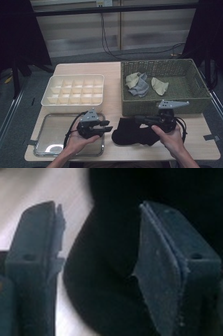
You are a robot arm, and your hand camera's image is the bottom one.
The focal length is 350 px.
The camera's distance to the spot at (17, 201) comes out to twenty centimetres.
The camera's distance to the spot at (85, 261) comes out to eighteen centimetres.
The spot at (46, 181) sits deeper in the scene than the spot at (124, 323), by four centimetres.
